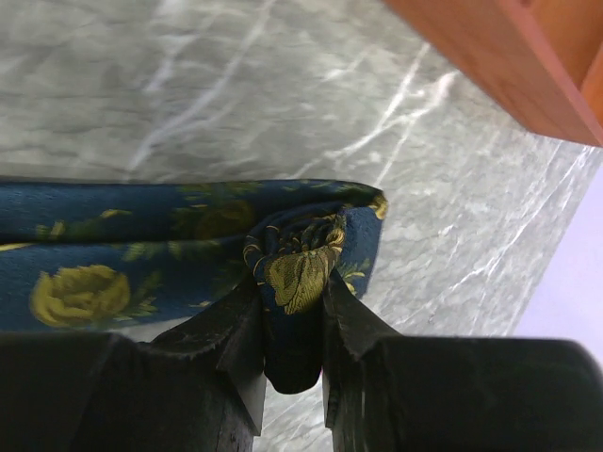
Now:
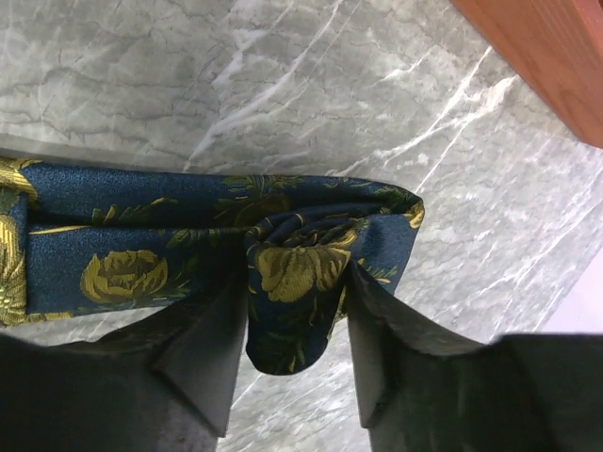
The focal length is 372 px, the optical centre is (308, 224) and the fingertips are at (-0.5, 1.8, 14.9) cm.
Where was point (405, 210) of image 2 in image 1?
[368, 203]
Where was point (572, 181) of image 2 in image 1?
[526, 170]
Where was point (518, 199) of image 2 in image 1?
[477, 191]
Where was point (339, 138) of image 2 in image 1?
[286, 141]
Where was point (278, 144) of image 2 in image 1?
[222, 151]
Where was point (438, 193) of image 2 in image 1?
[396, 191]
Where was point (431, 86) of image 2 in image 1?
[373, 84]
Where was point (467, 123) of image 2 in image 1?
[415, 119]
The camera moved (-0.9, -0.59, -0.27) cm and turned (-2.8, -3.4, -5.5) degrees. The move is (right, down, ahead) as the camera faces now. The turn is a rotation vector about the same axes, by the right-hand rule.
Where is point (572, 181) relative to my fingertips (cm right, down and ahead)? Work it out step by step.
Same point in image 1: (526, 170)
Lens distortion: small
Without the rotation = (526, 170) rotated by (2.8, 3.4, 5.5) degrees = (564, 172)
Disparity in y = 172 - 181 = -9 px, too small to triangulate
Depth ≈ 29.5 cm
Right of the camera ≈ 21.2 cm
Down from the camera ≈ -3.4 cm
Offset = (right, down, depth) - fingertips = (21.2, -3.4, 29.5) - (-0.5, 1.8, 14.9) = (21.7, -5.2, 14.6) cm
Between the fingers? no
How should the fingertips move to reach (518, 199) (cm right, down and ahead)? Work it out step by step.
Same point in image 1: (477, 191)
Lens distortion: small, but there's too little parallax to triangulate reliably
Depth ≈ 25.9 cm
Right of the camera ≈ 14.8 cm
Down from the camera ≈ -1.8 cm
Offset = (right, down, depth) - fingertips = (14.8, -1.8, 25.9) - (-0.5, 1.8, 14.9) = (15.3, -3.6, 11.0) cm
Between the fingers? no
